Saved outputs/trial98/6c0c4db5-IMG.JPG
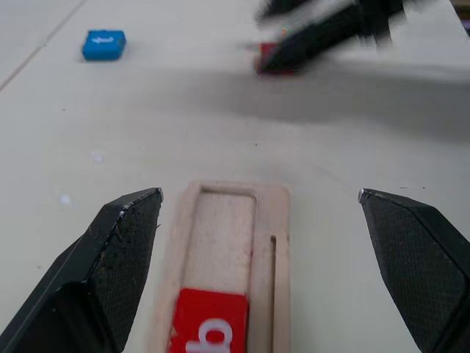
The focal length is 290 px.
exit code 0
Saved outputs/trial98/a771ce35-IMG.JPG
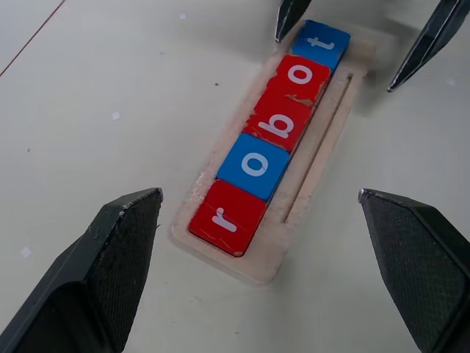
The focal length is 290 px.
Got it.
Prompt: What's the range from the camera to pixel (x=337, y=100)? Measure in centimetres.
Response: About 17.9 centimetres.

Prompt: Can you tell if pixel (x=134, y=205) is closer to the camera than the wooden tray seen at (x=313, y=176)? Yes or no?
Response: yes

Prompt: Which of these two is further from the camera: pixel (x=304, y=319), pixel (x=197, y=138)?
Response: Pixel (x=197, y=138), by depth.

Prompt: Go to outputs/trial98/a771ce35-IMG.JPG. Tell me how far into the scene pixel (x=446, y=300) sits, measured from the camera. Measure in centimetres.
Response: Close to 6.0 centimetres.

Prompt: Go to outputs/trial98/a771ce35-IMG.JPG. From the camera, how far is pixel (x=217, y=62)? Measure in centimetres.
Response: Estimated at 19.9 centimetres.

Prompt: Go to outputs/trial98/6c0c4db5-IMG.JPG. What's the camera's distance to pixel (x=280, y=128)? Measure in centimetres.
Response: 20.1 centimetres, roughly.

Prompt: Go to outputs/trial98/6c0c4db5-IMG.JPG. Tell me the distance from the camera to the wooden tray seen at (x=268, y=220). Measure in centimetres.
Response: Around 15.7 centimetres.

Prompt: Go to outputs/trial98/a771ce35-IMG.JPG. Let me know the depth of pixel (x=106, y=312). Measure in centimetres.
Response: Depth: 6.2 centimetres.

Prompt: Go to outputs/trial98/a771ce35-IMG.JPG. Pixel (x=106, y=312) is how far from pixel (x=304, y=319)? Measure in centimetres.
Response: roughly 10.5 centimetres

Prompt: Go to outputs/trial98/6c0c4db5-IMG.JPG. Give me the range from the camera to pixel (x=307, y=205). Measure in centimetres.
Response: I'd say 16.6 centimetres.

